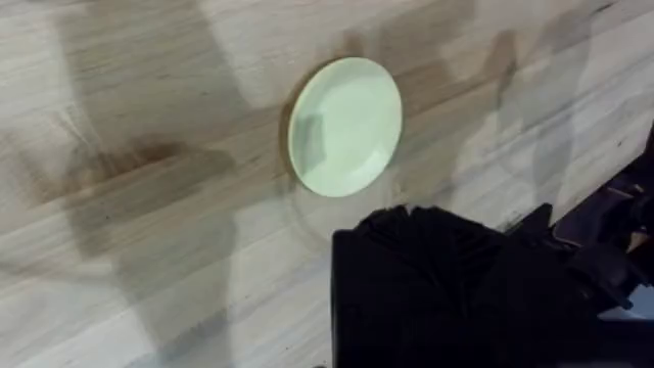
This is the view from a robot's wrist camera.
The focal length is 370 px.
How far from the camera would you say point (532, 277) is? [inches] Format: JSON
=> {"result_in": 6}
Which object has the greater depth, point (324, 49) or point (386, 269)? Format: JSON
=> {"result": "point (324, 49)"}
Out of point (292, 105) and point (521, 272), which is closer in? Format: JSON
=> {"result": "point (521, 272)"}
Which sits closer to the camera, point (88, 307) or point (587, 353), in this frame? Format: JSON
=> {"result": "point (587, 353)"}
Now find how far point (587, 353) is from point (324, 49). [inches] Format: JSON
=> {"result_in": 9}
